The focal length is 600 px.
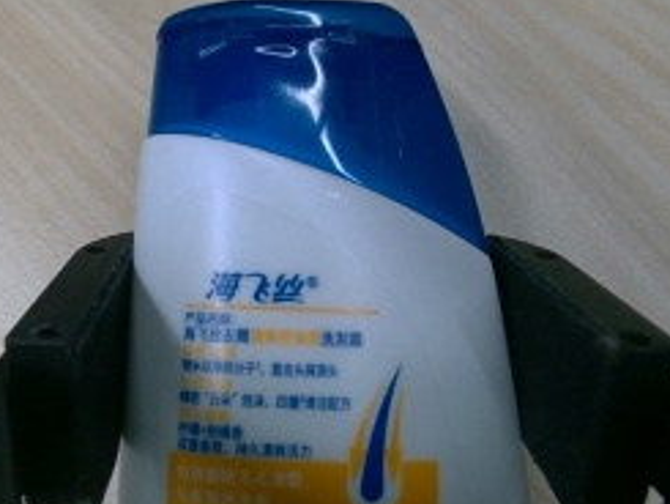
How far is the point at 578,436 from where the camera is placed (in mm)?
76

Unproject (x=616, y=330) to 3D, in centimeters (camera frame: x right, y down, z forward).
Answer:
(3.1, 0.9, 7.1)

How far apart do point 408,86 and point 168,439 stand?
5.5 centimetres

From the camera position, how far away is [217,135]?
0.076 metres

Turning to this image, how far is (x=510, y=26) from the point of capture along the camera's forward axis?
0.424ft

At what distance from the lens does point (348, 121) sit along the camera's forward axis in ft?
0.252

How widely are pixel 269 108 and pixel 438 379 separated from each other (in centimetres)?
4.0

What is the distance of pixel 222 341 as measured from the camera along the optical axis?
7.1cm

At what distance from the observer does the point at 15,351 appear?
0.062m

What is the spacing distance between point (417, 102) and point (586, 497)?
0.052 m

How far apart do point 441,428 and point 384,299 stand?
1.6cm

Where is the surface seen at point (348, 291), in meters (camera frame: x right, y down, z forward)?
(0.001, 0.005, 0.073)

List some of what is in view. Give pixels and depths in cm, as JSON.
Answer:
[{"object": "bottle", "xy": [318, 354], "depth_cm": 7.1}]

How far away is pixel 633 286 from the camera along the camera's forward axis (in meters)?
0.122

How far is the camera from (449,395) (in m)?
0.075

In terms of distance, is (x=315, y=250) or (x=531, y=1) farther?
(x=531, y=1)

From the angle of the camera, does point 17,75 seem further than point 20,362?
Yes

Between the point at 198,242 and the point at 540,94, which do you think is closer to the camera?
the point at 198,242
